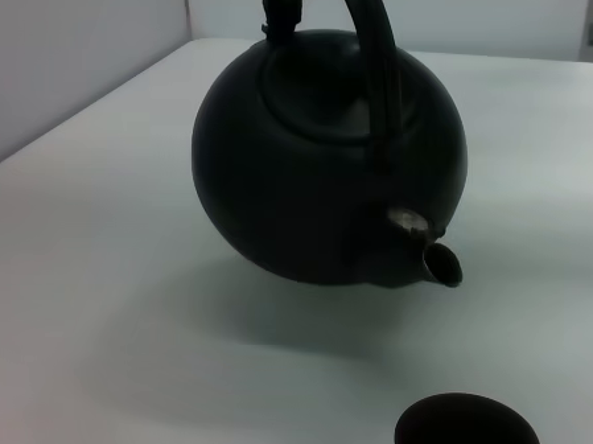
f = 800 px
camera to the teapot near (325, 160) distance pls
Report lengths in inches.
About 12.9 in.

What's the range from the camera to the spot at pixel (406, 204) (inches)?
About 12.9 in.

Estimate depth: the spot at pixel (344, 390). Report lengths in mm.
About 357 mm.

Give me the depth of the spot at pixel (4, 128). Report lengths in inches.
About 23.3 in.

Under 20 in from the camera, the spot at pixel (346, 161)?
Yep.

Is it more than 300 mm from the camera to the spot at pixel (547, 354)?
Yep.

